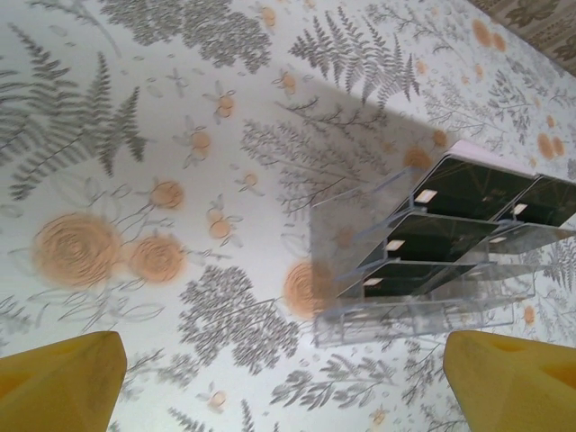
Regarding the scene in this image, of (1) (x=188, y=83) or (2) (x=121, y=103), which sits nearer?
(2) (x=121, y=103)

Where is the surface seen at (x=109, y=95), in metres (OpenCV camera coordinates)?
(-0.110, -0.073, 0.211)

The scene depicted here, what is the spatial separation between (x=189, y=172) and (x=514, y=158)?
0.412 metres

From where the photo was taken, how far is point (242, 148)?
249 mm

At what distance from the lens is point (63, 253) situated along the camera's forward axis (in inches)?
7.21

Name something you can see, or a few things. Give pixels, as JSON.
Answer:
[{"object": "clear rack", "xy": [396, 315]}]

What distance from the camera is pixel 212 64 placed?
251 mm

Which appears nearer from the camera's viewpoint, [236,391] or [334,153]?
[236,391]

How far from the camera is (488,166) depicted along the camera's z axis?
0.192 meters

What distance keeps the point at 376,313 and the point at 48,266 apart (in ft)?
0.734

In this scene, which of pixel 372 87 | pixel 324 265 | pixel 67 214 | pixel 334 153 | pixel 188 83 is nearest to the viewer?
pixel 67 214

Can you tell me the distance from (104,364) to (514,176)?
22.5 centimetres

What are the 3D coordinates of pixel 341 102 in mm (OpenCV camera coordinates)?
(44, -101, 308)

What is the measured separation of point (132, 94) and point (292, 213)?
131 mm

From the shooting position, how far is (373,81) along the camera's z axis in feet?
1.101

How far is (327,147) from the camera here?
0.948ft

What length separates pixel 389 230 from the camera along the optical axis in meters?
0.197

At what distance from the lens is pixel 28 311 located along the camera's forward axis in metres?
0.171
